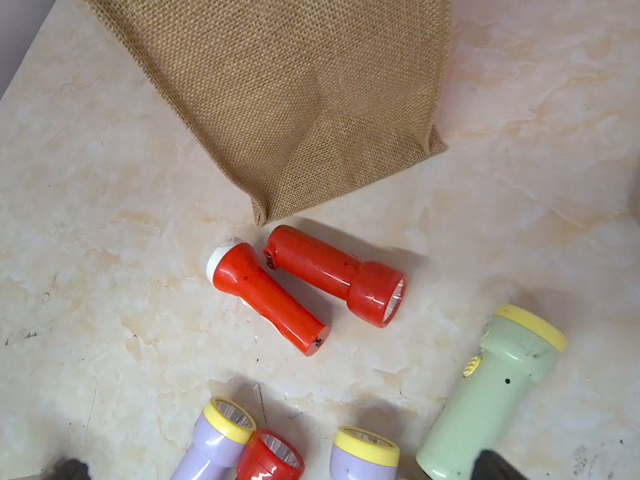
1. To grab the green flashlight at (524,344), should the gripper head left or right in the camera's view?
right
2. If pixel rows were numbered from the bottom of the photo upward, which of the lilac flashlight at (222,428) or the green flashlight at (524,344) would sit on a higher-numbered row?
the green flashlight
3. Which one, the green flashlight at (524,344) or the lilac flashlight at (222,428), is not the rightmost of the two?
the lilac flashlight
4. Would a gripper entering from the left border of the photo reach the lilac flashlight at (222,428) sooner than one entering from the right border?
yes
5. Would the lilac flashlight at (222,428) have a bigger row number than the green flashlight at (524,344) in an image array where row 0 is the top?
yes
